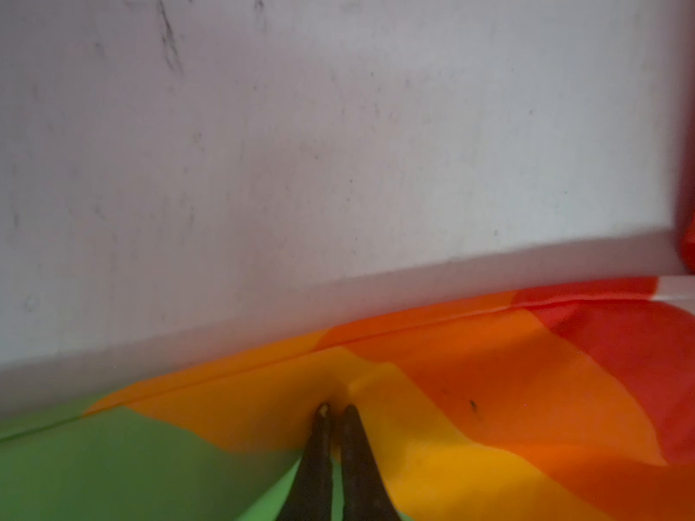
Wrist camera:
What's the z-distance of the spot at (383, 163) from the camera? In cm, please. I'd estimate 9 cm.
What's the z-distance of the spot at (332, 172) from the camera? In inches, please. Its depth is about 3 in.
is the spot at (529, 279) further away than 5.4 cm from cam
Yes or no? Yes
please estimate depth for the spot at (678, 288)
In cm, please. Its depth is about 11 cm.
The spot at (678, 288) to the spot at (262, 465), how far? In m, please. roughly 0.15 m
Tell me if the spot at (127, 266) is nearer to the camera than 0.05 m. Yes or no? No
